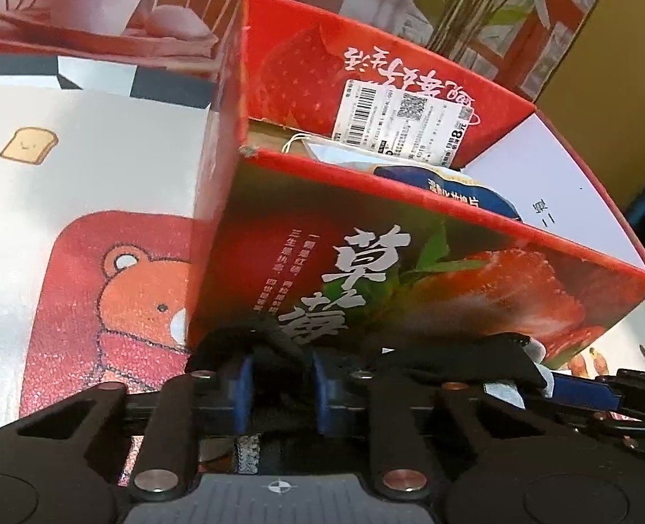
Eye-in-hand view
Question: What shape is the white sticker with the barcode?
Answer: Rectangular

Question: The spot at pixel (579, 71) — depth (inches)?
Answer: 23.3 inches

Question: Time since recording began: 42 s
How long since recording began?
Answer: 42 s

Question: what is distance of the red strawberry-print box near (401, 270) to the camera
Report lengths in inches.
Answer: 6.9 inches

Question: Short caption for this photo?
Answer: Robot gripper at an open strawberry box

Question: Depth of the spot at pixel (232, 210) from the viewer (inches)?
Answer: 5.5 inches

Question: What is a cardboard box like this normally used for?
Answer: Holding or packing goods

